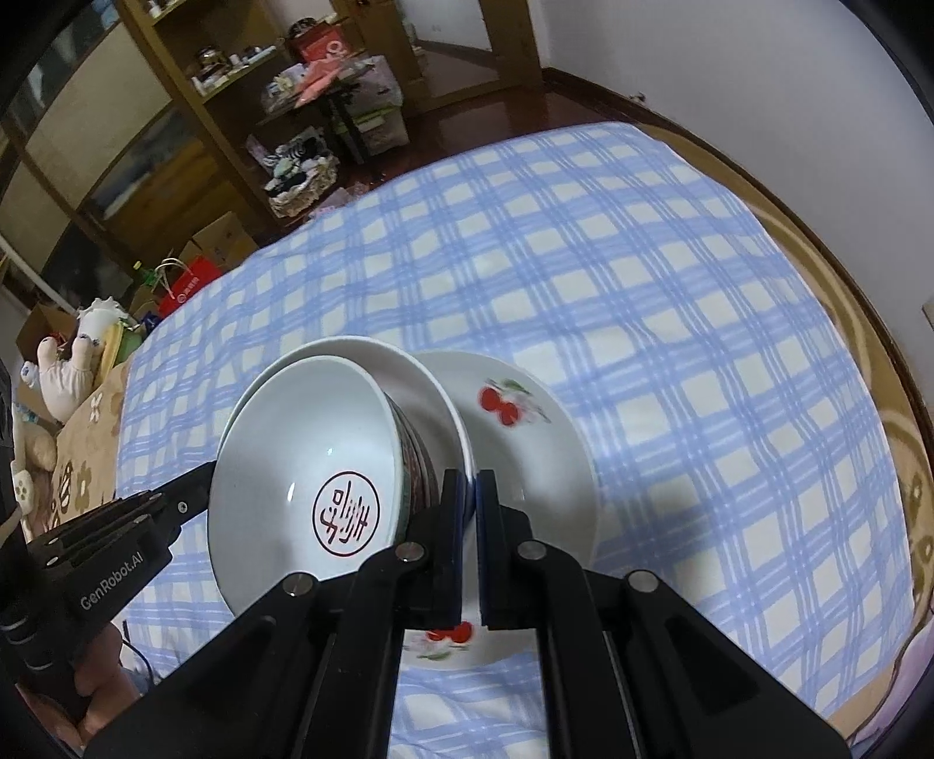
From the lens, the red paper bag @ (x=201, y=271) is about 0.83 m away.
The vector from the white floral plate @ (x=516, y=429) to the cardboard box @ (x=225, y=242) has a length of 1.22 m.
